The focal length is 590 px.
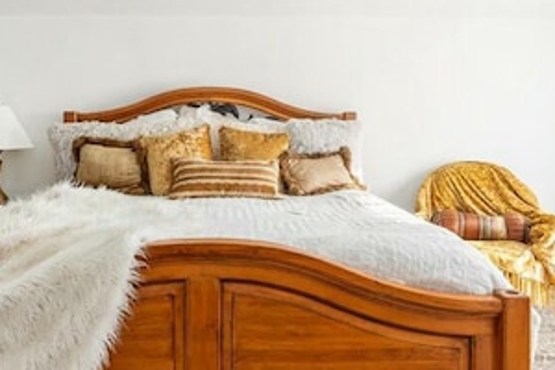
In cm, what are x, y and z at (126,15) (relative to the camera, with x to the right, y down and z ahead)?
(-101, -114, 380)

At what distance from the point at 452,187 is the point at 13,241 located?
2923 millimetres

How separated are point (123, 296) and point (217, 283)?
0.28 metres

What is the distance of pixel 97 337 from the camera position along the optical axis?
169 cm

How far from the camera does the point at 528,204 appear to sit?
3.90 m

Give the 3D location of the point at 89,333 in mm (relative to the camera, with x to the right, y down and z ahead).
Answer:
(-531, 413, 1683)

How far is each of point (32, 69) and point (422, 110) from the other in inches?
105

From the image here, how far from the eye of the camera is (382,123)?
409 cm

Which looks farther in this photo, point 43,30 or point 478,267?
point 43,30

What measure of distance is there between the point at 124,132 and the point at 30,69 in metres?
0.92

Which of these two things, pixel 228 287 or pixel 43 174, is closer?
pixel 228 287

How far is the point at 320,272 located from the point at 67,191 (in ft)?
4.84

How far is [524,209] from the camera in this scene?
389 cm

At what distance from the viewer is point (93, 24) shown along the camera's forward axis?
3795 mm

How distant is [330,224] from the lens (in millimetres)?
2279

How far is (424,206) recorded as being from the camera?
399 centimetres

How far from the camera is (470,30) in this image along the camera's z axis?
13.4ft

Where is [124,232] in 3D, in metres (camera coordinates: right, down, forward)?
(-0.46, 0.14, 1.78)

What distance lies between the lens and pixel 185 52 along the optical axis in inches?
153

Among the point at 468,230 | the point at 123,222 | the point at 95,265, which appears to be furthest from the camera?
the point at 468,230

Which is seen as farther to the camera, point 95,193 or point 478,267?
point 95,193

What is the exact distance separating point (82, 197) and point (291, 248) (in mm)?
1326

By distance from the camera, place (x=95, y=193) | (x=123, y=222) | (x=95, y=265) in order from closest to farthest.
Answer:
1. (x=95, y=265)
2. (x=123, y=222)
3. (x=95, y=193)
